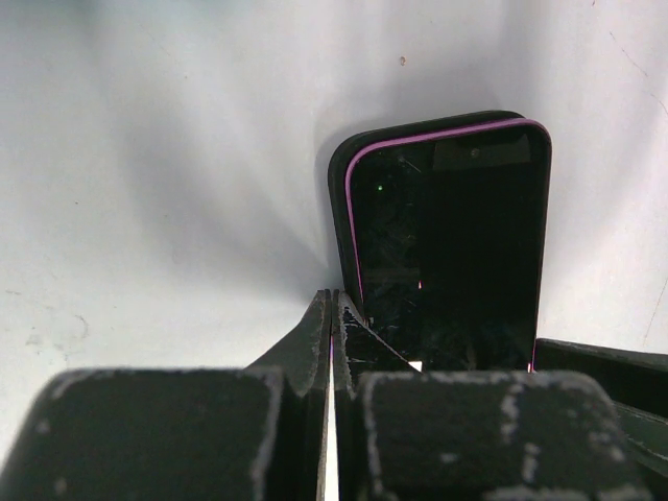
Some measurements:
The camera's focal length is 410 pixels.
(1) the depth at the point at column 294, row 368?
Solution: 3.2 in
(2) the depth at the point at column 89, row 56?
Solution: 4.3 in
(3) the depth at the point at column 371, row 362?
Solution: 3.3 in
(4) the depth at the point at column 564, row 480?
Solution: 1.2 in
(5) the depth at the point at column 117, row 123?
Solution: 4.6 in
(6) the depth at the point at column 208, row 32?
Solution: 4.5 in
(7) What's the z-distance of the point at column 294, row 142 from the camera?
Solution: 5.2 in
